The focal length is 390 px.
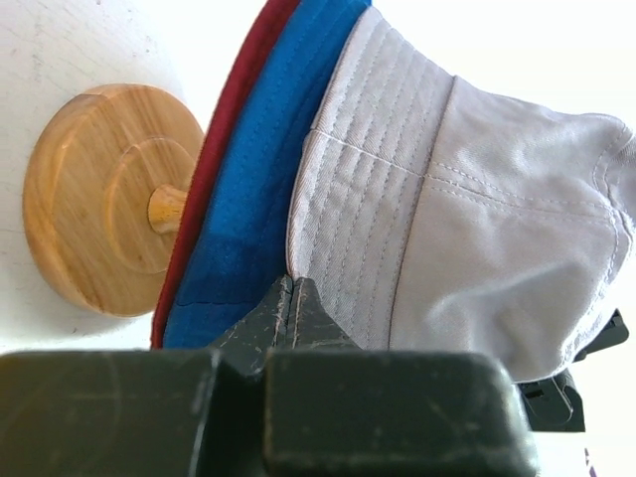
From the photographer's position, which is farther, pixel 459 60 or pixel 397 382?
pixel 459 60

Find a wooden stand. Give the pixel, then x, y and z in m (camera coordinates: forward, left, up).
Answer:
[109,199], at (0.225, 0.116, 0.025)

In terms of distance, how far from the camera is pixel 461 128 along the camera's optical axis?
0.549 feet

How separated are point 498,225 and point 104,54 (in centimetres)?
24.0

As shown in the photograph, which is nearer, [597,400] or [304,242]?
[304,242]

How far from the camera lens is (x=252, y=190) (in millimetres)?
137

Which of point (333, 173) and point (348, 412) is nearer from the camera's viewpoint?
point (348, 412)

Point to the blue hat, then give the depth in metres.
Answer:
[258,179], 0.138 metres

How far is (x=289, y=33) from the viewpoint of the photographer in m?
0.14

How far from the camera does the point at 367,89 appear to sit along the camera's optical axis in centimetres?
15.7

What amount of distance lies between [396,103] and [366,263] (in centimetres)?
6.8

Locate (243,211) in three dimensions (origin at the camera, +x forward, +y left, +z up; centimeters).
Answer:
(13.6, 2.3, 1.1)

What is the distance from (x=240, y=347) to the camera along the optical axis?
0.08 meters

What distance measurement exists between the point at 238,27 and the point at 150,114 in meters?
0.17

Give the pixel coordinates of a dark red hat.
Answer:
(221,139)

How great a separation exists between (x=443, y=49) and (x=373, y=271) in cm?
69.3

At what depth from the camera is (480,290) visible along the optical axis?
0.524ft

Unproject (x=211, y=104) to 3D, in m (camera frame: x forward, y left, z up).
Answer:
(0.348, 0.089, 0.123)

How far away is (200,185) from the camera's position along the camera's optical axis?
12.8cm

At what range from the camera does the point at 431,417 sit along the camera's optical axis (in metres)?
0.03
